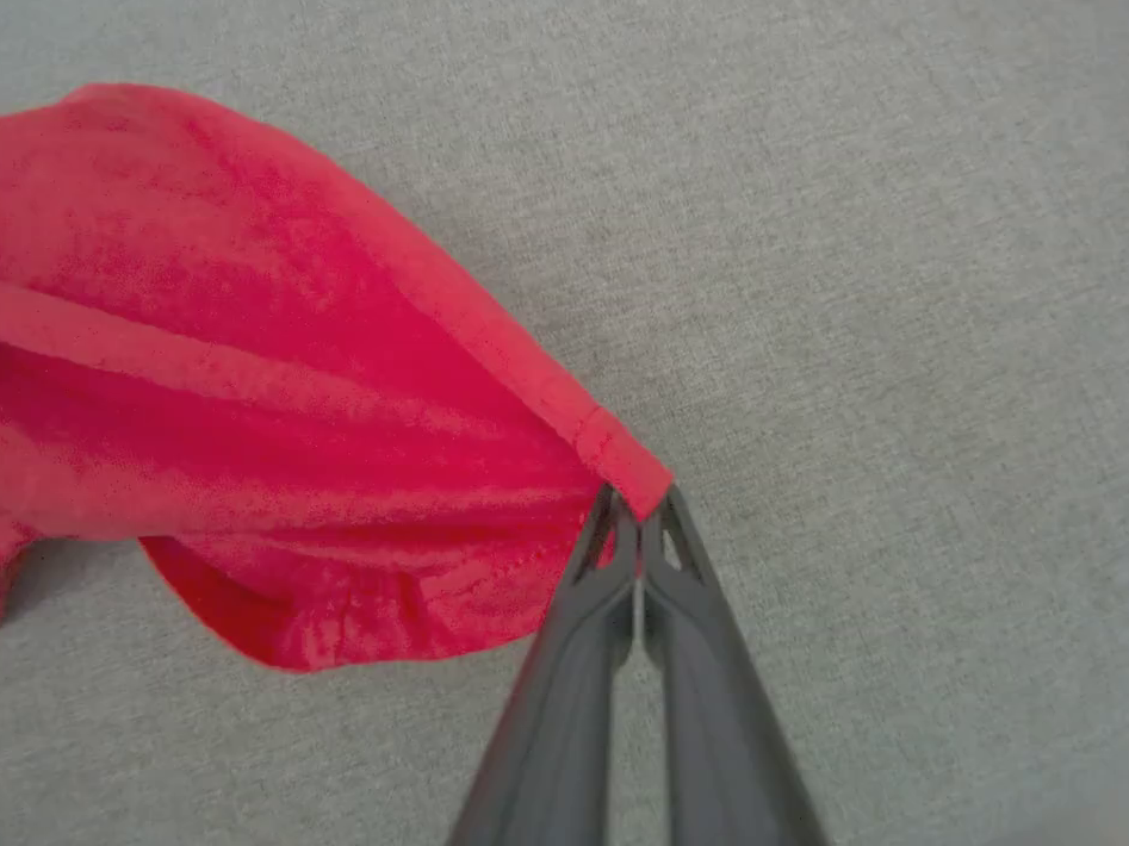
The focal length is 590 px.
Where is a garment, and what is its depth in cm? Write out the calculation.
Position in the image: (236, 368)
Opposite edges: (271, 127), (275, 666)
Span in the image = sqrt((275 - 271)**2 + (666 - 127)**2) = 539 px
True span ~ 13.2 cm
Distance from the camera = focal length * true span / span in the image = 590 * 13.2 / 539 = 14.4 cm
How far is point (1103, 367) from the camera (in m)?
0.155
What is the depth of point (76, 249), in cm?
14.4
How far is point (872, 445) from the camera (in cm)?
15.1
